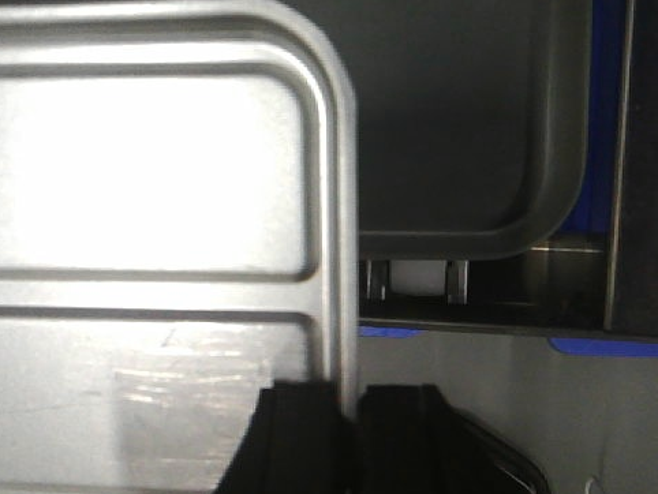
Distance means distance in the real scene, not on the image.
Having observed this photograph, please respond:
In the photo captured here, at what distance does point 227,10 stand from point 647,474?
107.0cm

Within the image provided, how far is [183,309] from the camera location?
12.7cm

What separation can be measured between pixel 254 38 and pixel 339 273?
4.5 cm

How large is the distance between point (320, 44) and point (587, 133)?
0.178 m

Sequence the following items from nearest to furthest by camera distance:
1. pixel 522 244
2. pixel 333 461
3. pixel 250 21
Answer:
pixel 333 461
pixel 250 21
pixel 522 244

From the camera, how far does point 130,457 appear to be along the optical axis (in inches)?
5.37

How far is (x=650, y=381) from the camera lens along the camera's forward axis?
0.953 m

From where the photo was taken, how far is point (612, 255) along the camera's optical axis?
26.2 cm

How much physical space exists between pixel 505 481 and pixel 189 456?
0.074 metres

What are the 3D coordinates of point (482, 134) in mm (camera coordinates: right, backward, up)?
(58, -255, 43)

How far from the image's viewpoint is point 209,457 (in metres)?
0.137

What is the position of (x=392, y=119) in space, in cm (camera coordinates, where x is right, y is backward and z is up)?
(2.4, -26.0, 4.9)

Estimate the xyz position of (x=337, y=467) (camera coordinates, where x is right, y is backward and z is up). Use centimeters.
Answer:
(0.1, -9.4, -3.1)

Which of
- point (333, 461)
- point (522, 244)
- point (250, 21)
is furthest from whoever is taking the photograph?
point (522, 244)

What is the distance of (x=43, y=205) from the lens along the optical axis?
12.5 cm

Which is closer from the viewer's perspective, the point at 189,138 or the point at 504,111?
the point at 189,138

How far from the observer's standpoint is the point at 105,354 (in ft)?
0.430

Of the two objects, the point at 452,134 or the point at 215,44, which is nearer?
the point at 215,44

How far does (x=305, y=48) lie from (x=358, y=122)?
0.467 feet

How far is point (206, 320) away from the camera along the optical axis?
0.417 feet

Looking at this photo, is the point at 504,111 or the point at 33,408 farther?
the point at 504,111

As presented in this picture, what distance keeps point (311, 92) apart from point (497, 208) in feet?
0.487

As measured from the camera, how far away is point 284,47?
4.72 inches
